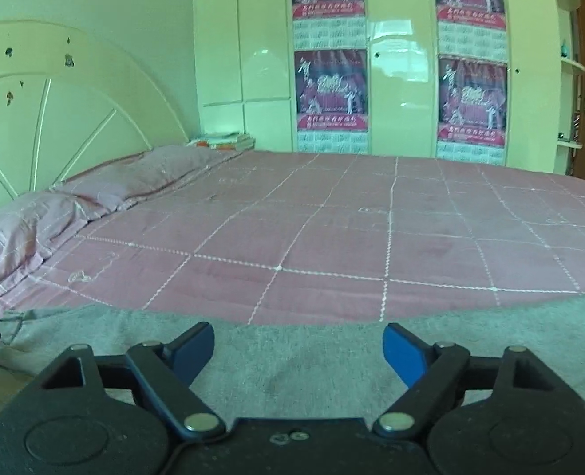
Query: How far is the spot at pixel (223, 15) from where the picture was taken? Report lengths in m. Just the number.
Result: 1.538
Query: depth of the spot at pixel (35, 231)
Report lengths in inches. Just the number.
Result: 22.8
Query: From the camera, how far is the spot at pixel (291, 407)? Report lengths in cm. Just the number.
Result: 25.3
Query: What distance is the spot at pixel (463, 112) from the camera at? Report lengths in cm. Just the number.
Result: 145.6
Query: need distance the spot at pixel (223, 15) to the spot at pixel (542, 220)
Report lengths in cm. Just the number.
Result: 181.2
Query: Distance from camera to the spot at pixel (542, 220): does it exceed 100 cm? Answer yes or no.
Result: No
